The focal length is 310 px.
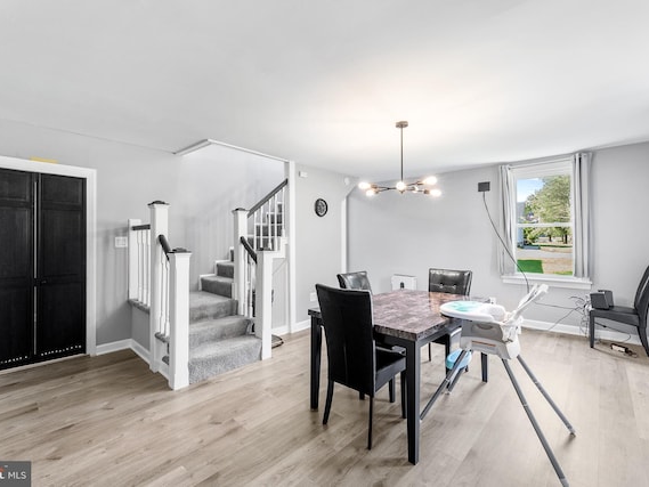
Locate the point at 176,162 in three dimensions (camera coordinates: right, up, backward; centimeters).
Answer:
(-194, 106, -406)

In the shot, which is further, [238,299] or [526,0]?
[238,299]

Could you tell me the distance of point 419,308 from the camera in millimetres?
2490

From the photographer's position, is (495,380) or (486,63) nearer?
(486,63)

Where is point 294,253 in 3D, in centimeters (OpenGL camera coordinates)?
(-43, -15, -445)

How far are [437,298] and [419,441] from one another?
1319mm

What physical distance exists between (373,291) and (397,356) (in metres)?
3.87

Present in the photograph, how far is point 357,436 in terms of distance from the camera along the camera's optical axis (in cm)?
209

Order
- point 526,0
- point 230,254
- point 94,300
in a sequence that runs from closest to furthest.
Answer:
point 526,0 → point 94,300 → point 230,254

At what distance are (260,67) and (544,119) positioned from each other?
2.66m

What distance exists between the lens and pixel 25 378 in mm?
2832

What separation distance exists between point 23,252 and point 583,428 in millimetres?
4922

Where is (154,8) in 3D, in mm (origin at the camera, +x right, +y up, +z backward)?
(-846, 1167, -1541)

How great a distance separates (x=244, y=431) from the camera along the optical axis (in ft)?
6.98

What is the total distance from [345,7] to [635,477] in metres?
2.90

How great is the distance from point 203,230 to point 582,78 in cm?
426

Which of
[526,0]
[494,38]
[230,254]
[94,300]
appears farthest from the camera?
[230,254]

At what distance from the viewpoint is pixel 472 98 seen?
2550 mm

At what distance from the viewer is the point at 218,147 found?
15.2ft

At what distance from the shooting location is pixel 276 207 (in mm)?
4344

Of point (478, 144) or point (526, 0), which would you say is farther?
point (478, 144)

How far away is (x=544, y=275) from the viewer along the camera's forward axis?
4.46m

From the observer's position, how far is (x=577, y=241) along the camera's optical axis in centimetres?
418
